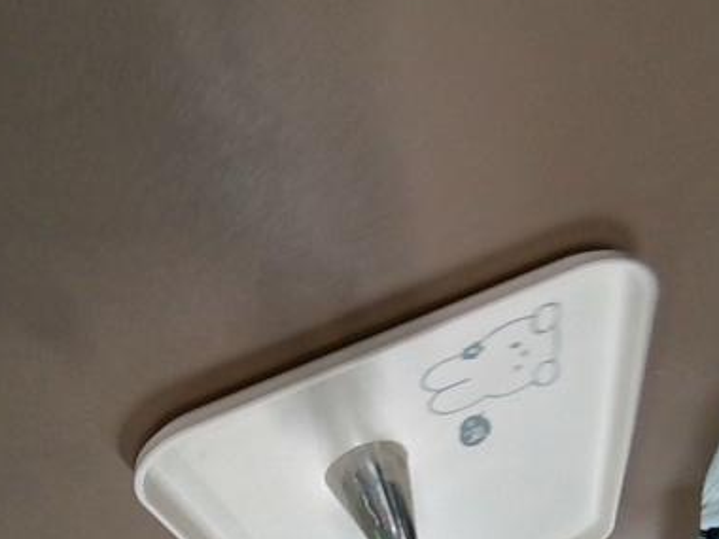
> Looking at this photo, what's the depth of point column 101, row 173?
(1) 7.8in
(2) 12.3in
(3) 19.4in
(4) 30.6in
1
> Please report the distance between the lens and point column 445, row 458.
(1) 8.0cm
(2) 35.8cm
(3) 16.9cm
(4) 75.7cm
2
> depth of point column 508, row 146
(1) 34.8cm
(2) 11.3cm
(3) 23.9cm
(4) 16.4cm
3
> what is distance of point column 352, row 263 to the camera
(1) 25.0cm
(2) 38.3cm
1
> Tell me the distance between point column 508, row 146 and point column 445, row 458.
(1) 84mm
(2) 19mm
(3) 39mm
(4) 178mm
4
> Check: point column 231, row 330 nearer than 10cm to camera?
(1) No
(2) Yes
1
